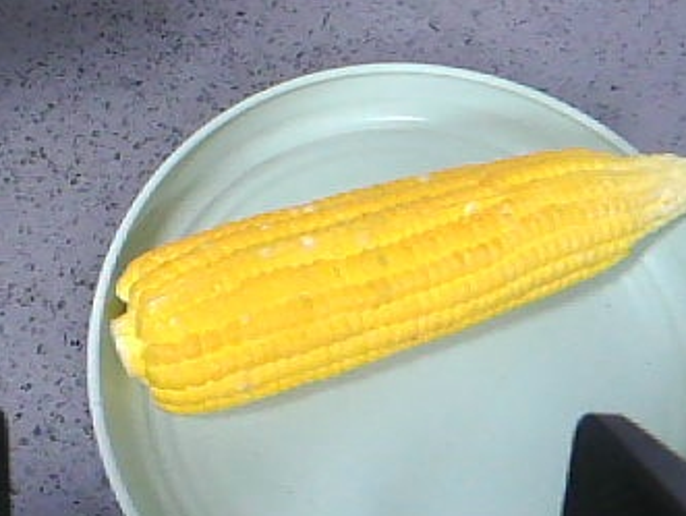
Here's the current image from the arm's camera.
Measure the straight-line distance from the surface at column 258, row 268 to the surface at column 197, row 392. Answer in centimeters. 3.6 cm.
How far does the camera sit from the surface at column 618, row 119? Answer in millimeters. 367 mm.
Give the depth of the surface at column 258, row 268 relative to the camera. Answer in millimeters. 271 mm.
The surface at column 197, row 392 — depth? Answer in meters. 0.271 m.
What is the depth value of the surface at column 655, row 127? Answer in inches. 14.5 in.
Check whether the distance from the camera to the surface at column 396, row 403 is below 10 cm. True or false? False.
